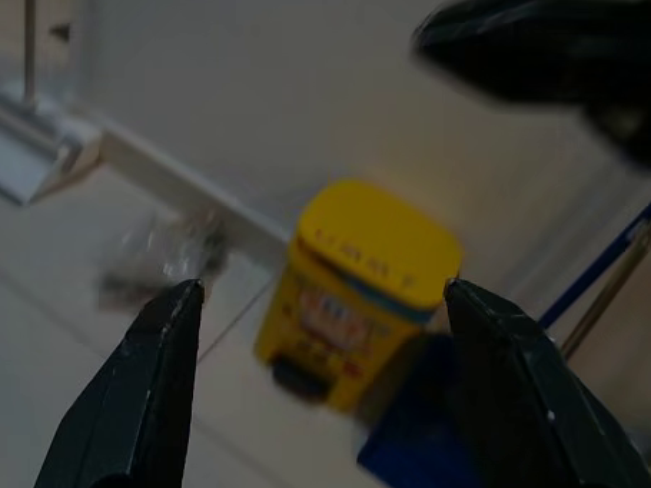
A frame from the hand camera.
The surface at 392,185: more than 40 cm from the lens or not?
yes

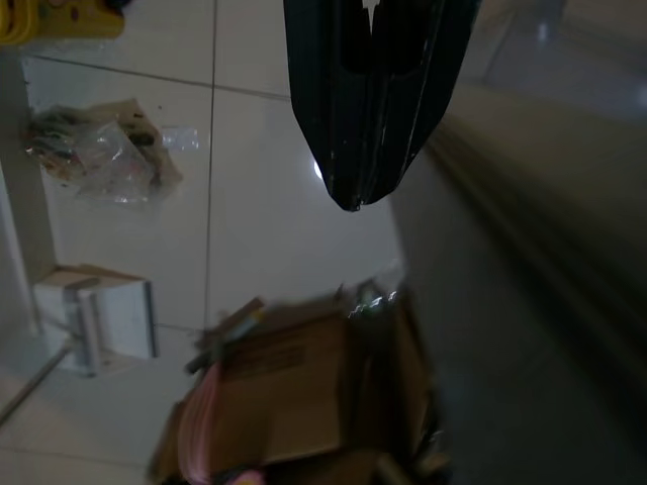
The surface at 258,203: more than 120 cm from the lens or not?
no

